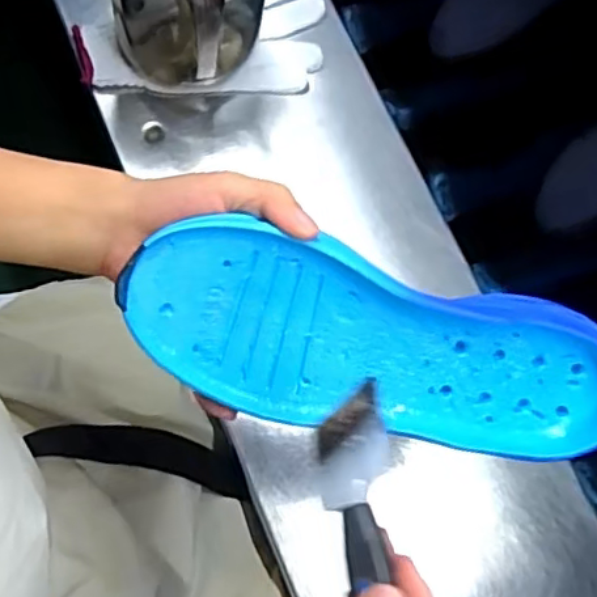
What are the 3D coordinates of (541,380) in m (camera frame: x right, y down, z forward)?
(0.121, 0.042, 0.399)

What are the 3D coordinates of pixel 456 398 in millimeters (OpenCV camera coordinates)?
(78, 51, 393)

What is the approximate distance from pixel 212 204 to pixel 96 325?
0.954 ft

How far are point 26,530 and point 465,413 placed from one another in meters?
0.221

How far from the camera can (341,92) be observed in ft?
2.236

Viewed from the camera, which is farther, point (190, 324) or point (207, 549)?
point (207, 549)

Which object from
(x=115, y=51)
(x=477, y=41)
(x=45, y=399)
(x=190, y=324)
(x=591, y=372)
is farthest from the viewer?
(x=477, y=41)

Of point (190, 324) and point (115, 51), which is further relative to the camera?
point (115, 51)

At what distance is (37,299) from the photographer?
2.032ft

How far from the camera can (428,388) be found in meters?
0.389

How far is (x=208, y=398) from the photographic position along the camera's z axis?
0.366m

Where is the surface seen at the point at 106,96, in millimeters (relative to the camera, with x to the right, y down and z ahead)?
(-175, -183, 671)

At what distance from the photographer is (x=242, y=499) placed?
61.5 centimetres

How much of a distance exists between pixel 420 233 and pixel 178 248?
35.7 centimetres

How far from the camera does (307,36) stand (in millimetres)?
699

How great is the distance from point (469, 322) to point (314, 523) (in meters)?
0.413

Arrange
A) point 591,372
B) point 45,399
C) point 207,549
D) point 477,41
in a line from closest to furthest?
point 591,372 → point 45,399 → point 207,549 → point 477,41

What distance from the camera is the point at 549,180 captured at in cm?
72.0

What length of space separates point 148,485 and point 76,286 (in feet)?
0.671

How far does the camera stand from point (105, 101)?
67.4cm

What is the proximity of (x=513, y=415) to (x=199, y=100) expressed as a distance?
1.346 ft

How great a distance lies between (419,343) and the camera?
38.2cm

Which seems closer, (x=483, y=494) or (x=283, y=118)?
(x=483, y=494)
